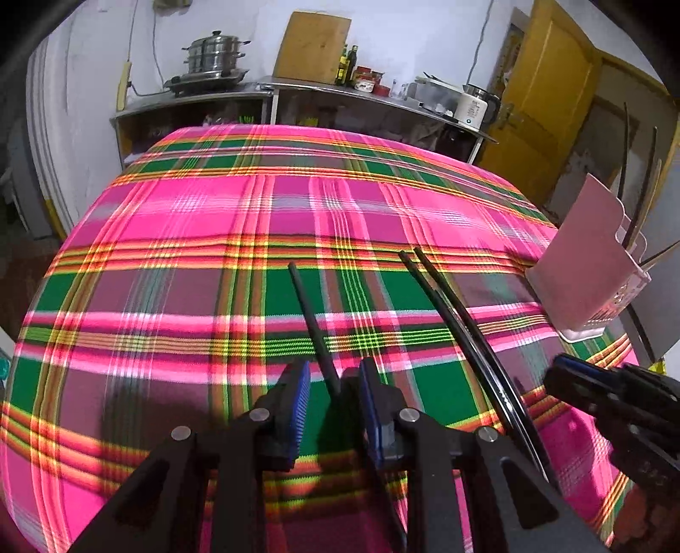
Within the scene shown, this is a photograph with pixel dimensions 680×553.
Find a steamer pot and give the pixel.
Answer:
(217, 55)

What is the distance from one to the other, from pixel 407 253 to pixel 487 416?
0.446 feet

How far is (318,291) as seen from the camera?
0.16 metres

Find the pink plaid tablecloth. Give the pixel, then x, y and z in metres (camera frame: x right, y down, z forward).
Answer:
(170, 298), at (-0.100, 0.000, 0.135)

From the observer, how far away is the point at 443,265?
0.21 meters

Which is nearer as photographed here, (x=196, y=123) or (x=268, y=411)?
(x=268, y=411)

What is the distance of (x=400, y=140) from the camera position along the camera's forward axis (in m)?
1.30

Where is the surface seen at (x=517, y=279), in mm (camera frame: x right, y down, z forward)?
(184, -18, 219)

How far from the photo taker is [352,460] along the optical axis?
0.341 feet

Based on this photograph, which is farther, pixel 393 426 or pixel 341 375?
pixel 341 375

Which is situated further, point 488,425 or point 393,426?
point 488,425

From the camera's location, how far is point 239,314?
13.9cm

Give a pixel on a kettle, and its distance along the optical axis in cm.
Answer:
(476, 106), 86.3 cm

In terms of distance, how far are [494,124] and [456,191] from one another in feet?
4.08

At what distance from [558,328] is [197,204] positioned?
361mm

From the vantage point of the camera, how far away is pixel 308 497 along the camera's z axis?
8.9 cm

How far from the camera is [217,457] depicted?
0.204 ft

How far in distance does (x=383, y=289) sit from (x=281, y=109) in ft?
4.34

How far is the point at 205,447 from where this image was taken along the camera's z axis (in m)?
0.06

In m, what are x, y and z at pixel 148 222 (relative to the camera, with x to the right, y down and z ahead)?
(-0.158, -0.063, 0.170)

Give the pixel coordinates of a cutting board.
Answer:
(313,47)

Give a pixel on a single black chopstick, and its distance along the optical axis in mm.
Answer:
(315, 328), 145 mm
